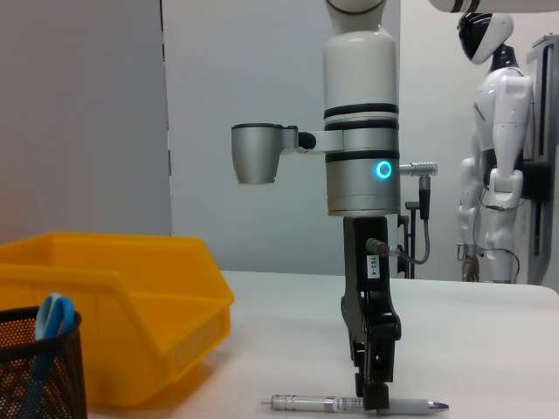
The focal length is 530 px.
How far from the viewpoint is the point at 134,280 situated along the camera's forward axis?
0.557 meters

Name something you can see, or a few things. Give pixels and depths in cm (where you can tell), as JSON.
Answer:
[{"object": "pen", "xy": [306, 403], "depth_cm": 43.0}, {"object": "yellow bin", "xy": [132, 288]}, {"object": "holder", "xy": [36, 367], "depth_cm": 31.9}]

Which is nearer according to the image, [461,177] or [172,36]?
[172,36]

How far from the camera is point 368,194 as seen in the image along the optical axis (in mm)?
396

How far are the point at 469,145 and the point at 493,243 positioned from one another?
32.60 inches

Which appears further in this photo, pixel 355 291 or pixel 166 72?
pixel 166 72

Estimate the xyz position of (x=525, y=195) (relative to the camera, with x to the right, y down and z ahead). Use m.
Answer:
(0.879, -0.057, 1.875)

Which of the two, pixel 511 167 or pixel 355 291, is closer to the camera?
pixel 355 291

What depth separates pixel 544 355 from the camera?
1.732 feet

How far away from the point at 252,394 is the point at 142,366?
0.102 m

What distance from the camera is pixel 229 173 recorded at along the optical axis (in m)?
0.919

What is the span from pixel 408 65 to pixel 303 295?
6.740 ft

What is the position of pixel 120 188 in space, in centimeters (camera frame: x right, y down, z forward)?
(-22.3, -3.2, 77.6)

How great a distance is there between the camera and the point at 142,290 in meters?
0.556

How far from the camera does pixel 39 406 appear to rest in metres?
0.324

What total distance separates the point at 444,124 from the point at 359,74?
2253mm

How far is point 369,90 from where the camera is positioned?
0.396m

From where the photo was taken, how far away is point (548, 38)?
1889mm
